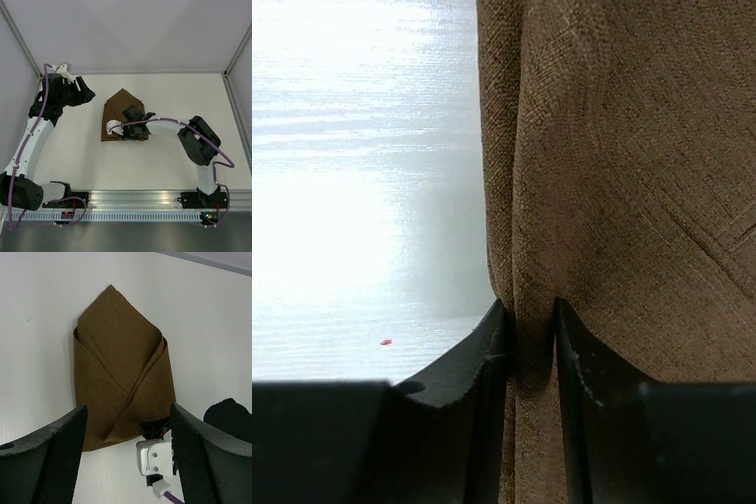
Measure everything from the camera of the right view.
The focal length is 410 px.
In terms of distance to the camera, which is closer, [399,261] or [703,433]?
[703,433]

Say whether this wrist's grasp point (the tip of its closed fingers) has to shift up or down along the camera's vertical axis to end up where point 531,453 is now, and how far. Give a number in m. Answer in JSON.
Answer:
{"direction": "down", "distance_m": 0.054}

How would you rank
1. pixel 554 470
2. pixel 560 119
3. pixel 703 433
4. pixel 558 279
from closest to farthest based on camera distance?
1. pixel 703 433
2. pixel 560 119
3. pixel 558 279
4. pixel 554 470

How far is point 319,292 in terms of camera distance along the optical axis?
14.4 cm

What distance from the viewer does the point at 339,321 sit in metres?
0.15

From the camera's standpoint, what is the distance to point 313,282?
5.63 inches

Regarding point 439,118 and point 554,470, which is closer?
point 439,118

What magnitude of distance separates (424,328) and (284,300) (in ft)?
0.16

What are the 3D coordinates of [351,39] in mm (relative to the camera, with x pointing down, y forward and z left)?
(-61, 121, 44)

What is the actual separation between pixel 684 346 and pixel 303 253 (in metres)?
0.14

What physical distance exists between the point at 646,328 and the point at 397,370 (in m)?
0.10

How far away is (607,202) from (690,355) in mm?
74

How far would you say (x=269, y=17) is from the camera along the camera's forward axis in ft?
0.39

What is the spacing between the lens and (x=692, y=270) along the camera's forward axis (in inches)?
5.82

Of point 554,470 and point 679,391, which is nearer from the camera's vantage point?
point 679,391

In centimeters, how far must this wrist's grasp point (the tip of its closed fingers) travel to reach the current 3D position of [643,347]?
4.8

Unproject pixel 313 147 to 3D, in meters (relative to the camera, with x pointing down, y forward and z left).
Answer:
(-0.032, 0.129, 0.058)

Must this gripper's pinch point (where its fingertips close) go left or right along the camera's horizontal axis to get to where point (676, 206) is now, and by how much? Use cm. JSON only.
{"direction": "right", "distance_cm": 5.1}

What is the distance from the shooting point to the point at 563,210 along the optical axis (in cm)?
12.8

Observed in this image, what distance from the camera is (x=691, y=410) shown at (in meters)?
0.03

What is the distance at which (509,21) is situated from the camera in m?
0.11

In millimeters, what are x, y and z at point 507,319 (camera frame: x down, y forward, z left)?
(22, 132, -1)

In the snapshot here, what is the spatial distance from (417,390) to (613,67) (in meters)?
0.11

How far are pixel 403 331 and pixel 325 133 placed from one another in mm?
71

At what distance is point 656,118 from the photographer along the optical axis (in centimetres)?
13.1

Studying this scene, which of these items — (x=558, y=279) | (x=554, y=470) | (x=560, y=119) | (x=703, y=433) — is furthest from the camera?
(x=554, y=470)

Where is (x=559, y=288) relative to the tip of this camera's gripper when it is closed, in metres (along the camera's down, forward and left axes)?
(-0.009, -0.012, -0.009)
